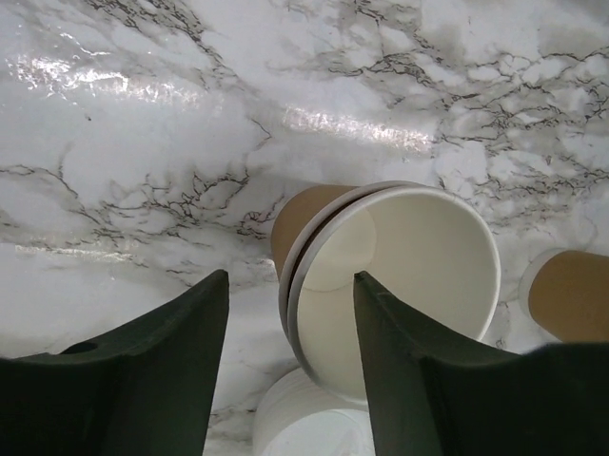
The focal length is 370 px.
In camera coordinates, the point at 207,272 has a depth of 223 millimetres.
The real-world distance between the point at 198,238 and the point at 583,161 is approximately 289 millimetres.
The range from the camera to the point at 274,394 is 234 millimetres.
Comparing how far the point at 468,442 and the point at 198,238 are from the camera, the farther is the point at 198,238.
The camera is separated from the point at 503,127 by 255 millimetres.
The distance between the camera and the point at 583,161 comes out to 283 millimetres.
